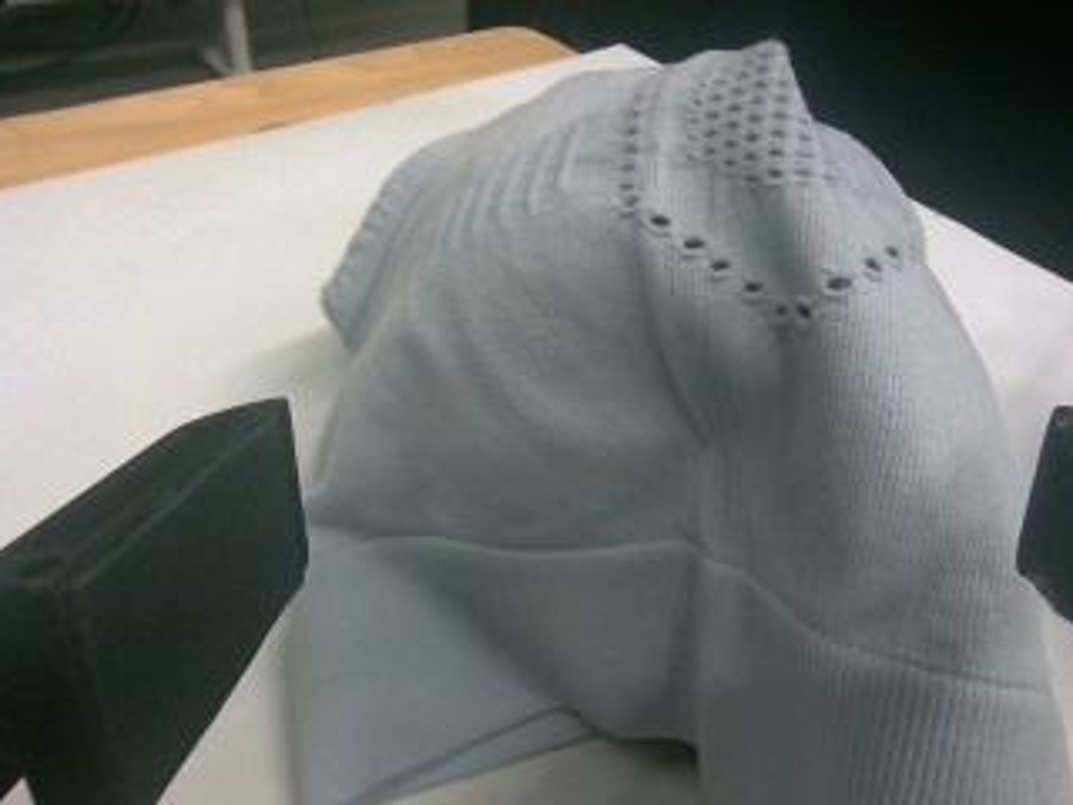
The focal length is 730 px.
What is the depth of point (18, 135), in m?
0.35
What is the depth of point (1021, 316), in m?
0.36
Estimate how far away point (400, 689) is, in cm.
17.8
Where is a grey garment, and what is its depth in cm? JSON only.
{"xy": [658, 504], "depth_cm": 14.1}
